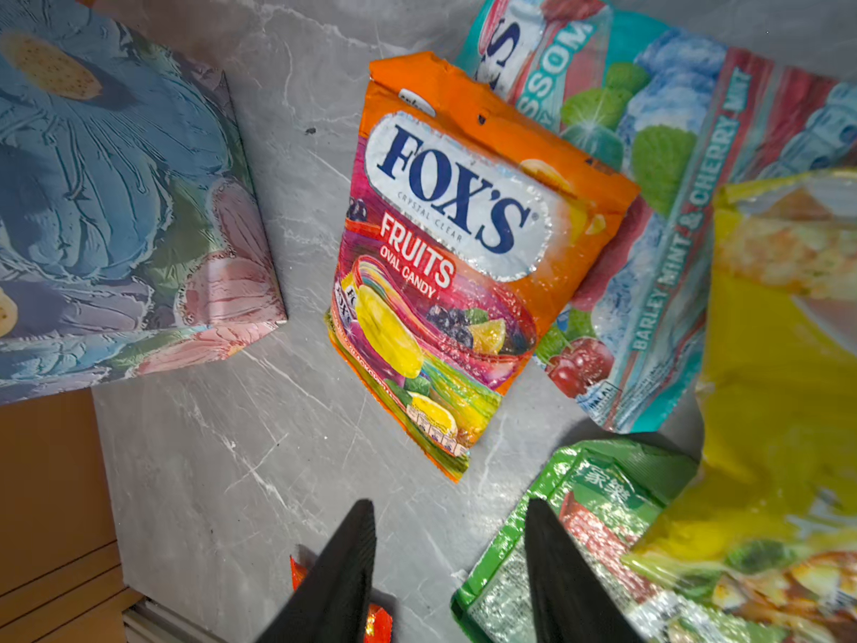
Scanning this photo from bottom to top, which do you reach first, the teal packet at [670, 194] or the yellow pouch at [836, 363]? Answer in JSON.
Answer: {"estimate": "the yellow pouch"}
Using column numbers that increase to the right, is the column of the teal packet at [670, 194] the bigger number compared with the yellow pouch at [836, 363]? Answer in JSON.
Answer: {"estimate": "no"}
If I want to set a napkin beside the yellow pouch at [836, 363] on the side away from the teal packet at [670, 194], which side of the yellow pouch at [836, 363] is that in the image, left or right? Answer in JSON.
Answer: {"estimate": "right"}
